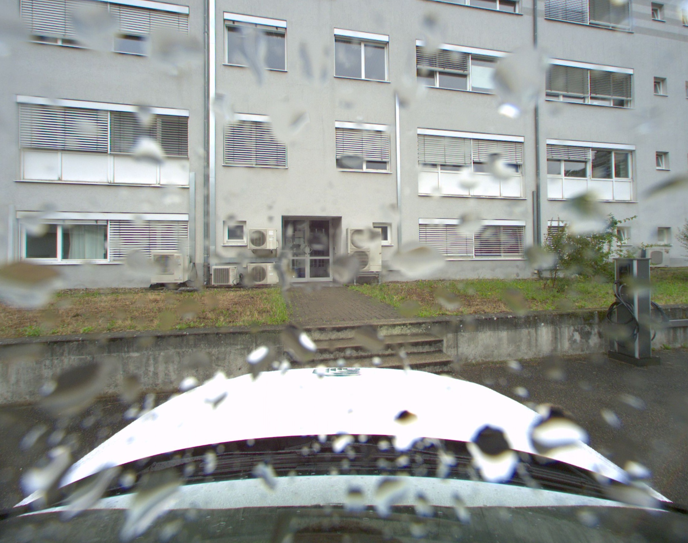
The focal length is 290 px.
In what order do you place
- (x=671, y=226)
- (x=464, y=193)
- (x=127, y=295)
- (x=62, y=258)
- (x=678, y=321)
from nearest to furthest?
1. (x=678, y=321)
2. (x=127, y=295)
3. (x=62, y=258)
4. (x=464, y=193)
5. (x=671, y=226)

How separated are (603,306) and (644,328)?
779mm

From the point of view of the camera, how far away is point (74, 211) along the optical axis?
764 centimetres

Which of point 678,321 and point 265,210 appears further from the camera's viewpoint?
point 265,210

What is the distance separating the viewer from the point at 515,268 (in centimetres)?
1085

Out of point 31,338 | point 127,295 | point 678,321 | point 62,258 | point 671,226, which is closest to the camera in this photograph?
point 31,338

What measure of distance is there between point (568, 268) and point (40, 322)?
957cm

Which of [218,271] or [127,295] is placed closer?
[127,295]

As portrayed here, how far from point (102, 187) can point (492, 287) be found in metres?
10.9

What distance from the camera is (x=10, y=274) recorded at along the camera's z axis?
24.0 ft

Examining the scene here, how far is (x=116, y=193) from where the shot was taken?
7839 mm

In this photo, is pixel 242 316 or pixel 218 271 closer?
pixel 242 316

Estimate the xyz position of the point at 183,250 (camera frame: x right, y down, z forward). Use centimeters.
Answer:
(-472, -60, 835)

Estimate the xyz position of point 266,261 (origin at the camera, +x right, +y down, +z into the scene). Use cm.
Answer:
(-239, -30, 877)

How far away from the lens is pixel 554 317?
4.58 metres

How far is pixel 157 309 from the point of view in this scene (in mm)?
4682

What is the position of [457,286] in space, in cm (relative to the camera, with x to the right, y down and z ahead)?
(289, 38, 763)

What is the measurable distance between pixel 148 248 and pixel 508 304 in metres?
9.03

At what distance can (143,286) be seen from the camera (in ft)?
26.5

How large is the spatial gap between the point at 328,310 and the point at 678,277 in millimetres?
12014

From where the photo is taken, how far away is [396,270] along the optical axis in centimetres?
983

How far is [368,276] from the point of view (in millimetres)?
9590

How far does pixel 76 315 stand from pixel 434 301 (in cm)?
573
